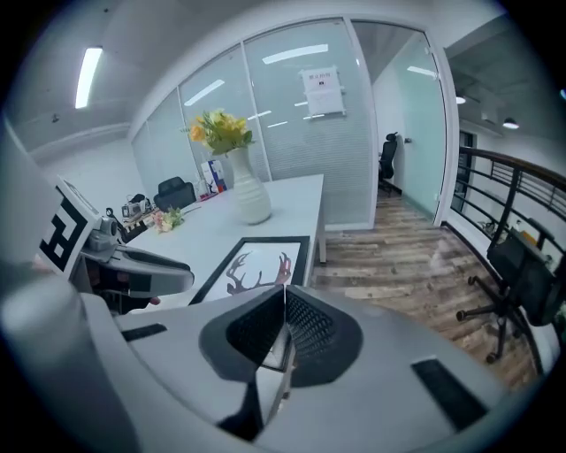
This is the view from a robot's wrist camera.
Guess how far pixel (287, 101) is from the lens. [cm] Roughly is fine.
About 105 centimeters

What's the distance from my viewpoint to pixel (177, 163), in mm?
About 1754 millimeters

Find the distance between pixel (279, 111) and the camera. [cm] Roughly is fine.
About 112 centimeters

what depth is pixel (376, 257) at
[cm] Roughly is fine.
About 107 centimeters

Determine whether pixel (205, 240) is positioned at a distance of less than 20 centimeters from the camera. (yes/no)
No

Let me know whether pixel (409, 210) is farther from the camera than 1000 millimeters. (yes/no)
Yes

